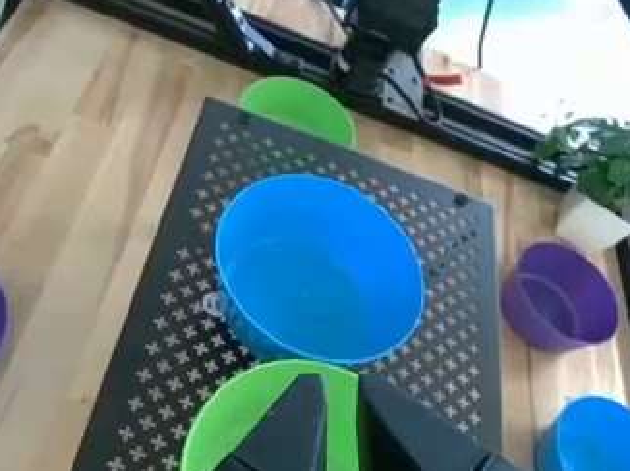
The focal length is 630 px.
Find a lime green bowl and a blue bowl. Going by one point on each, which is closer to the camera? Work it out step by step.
Lime green bowl: at (290, 101), depth ~ 65.6 cm
Blue bowl: at (317, 255), depth ~ 37.6 cm
Comparison: 37.6 < 65.6
Closer: blue bowl
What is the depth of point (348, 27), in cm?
66.8
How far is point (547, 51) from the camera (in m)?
2.82
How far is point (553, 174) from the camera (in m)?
0.76
